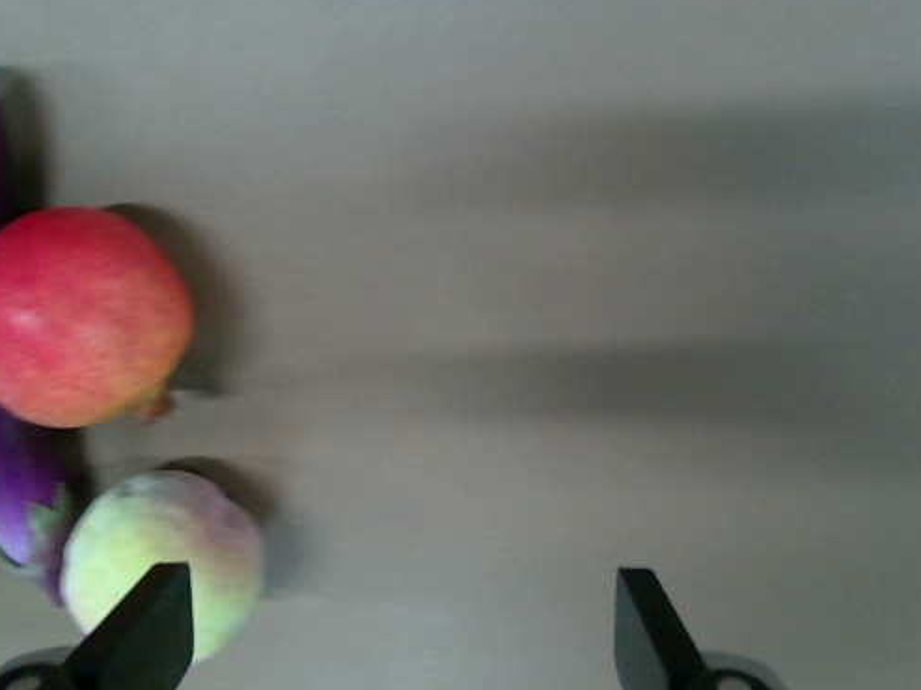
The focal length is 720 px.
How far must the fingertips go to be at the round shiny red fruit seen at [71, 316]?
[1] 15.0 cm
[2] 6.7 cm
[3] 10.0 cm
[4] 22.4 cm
[1]
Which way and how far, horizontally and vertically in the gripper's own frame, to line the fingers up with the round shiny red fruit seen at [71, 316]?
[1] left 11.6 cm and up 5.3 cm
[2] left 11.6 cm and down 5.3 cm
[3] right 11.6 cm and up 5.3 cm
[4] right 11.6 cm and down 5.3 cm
[1]
